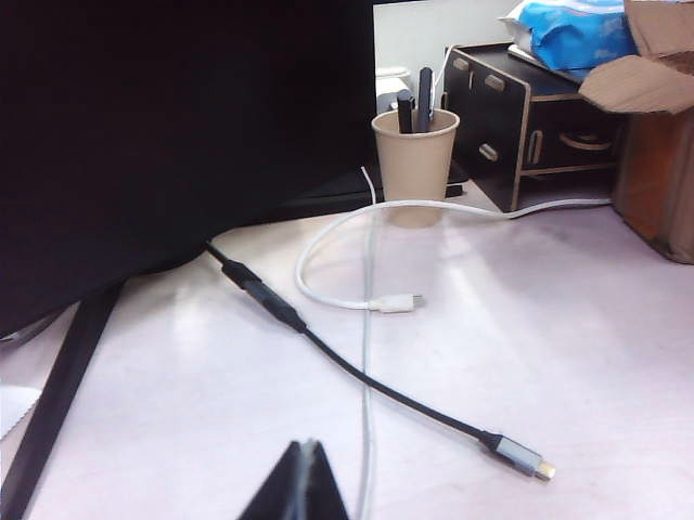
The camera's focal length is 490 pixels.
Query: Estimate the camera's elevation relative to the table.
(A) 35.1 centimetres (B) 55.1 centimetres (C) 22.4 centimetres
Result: (C)
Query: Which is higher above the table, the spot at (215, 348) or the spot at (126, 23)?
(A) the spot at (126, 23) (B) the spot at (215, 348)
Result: (A)
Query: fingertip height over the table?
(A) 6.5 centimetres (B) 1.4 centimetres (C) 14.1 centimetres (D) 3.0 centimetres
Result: (C)
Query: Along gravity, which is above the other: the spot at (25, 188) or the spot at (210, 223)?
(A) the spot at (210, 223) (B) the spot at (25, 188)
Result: (B)
